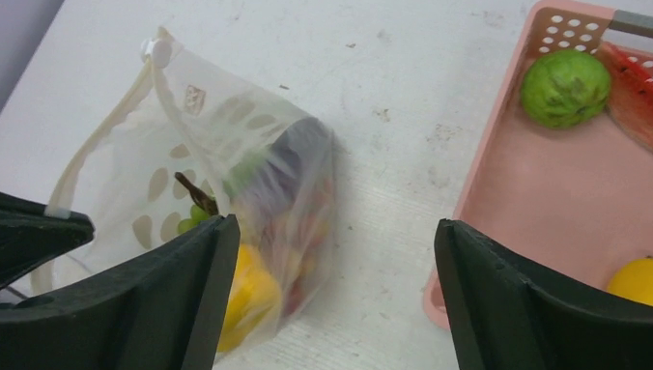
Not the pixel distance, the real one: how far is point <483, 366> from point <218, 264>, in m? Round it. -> roughly 0.08 metres
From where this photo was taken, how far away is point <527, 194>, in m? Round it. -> Roughly 0.40 metres.
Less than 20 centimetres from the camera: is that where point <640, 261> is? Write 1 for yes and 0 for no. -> 0
